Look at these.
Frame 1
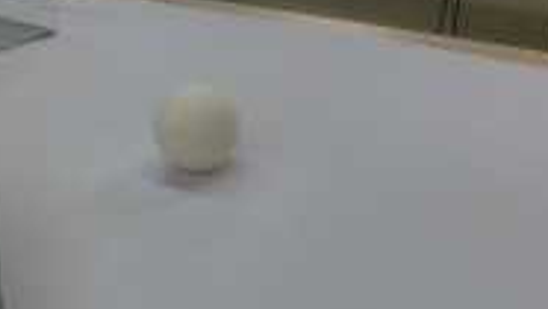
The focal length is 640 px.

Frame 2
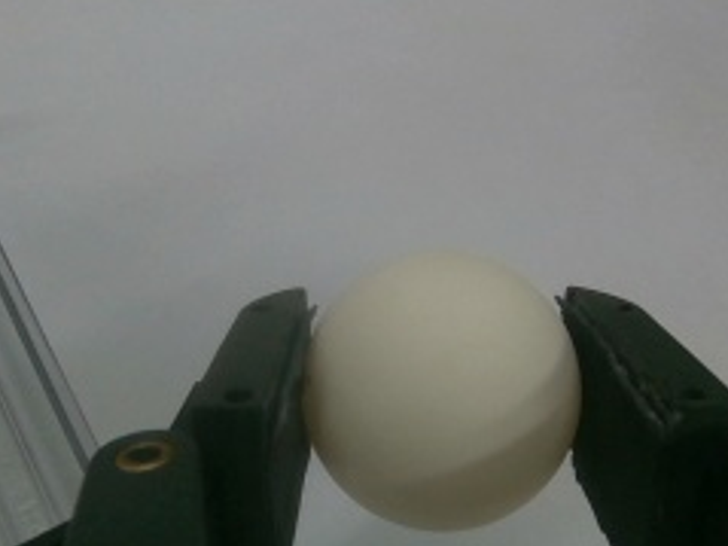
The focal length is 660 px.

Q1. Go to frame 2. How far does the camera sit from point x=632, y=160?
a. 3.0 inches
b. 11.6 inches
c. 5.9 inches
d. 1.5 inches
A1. b

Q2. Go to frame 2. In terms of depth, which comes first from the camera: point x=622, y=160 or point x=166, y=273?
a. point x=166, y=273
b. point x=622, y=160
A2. a

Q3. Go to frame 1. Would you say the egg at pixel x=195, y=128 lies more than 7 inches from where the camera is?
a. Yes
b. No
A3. a

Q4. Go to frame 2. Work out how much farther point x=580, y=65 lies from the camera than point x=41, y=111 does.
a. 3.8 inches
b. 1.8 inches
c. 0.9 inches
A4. a

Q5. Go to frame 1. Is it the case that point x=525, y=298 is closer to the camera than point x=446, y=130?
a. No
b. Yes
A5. b

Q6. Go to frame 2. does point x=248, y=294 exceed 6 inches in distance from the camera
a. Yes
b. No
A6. a

